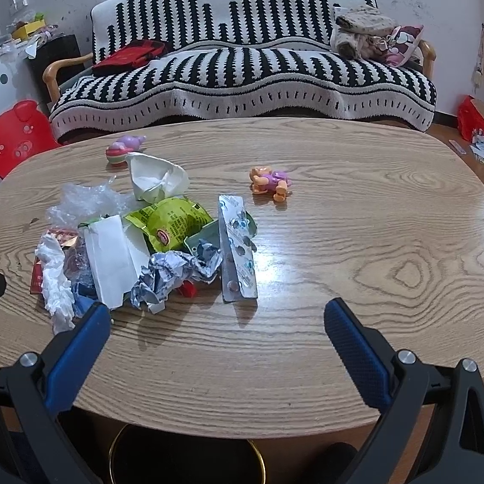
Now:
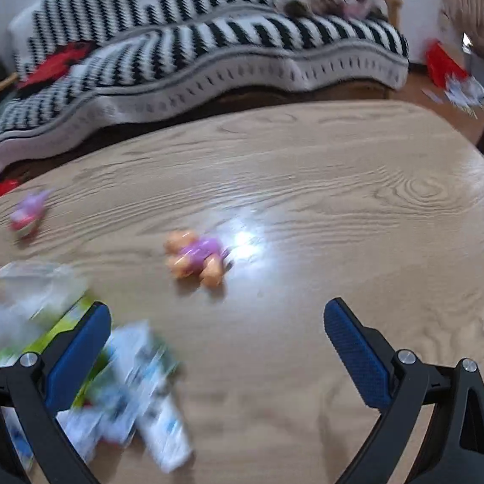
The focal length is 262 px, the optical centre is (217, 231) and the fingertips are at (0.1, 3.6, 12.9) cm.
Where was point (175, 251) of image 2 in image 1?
[257, 176]
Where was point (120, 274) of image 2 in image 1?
[209, 189]
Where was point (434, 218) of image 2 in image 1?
[427, 196]
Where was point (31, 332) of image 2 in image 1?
[131, 210]
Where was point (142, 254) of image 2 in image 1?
[227, 180]
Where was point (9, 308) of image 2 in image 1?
[117, 192]
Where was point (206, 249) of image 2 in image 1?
[278, 177]
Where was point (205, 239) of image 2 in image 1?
[277, 172]
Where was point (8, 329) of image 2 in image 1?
[110, 206]
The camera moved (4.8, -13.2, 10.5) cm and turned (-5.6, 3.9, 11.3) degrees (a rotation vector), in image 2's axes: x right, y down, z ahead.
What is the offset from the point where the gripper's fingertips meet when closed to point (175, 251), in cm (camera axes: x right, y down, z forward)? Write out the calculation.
Same point in image 1: (257, 176)
Lens distortion: small
Corrected for the turn = (257, 176) rotated by (5.6, -3.9, -11.3) degrees = (226, 144)
Parallax in y = 144 - 251 = -107 px
Pixels from centre = 144 - 231 = -87 px
Depth = (focal length · move down - pixels from centre · move ahead) / parallax = (262 · (-13.2) - (-87) · 10.5) / (-107) = (-3458.4 - (-913.5)) / (-107) = -2544.9 / (-107) = 23.8 cm
Right of the camera = (x - centre x) · depth / focal length = (175 - 217) · 23.8 / 262 = -3.8 cm
Down from the camera = (y - centre y) · depth / focal length = (251 - 231) · 23.8 / 262 = 1.8 cm
Offset = (right, down, depth) - fingertips = (-3.8, 1.8, 23.8) - (0.1, 3.6, 12.9) = (-3.9, -1.8, 10.9) cm
Between the fingers? no
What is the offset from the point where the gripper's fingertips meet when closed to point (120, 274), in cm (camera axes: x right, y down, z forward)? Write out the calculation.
Same point in image 1: (209, 189)
Lens distortion: small
Corrected for the turn = (209, 189) rotated by (5.6, -3.9, -11.3) degrees = (180, 166)
Parallax in y = 166 - 274 = -108 px
Pixels from centre = 166 - 231 = -65 px
Depth = (focal length · move down - pixels from centre · move ahead) / parallax = (262 · (-13.2) - (-65) · 10.5) / (-108) = (-3458.4 - (-682.5)) / (-108) = -2775.9 / (-108) = 25.7 cm
Right of the camera ≈ -10.1 cm
Down from the camera ≈ 4.5 cm
Offset = (right, down, depth) - fingertips = (-10.1, 4.5, 25.7) - (0.1, 3.6, 12.9) = (-10.2, 0.9, 12.8) cm
Between the fingers? no
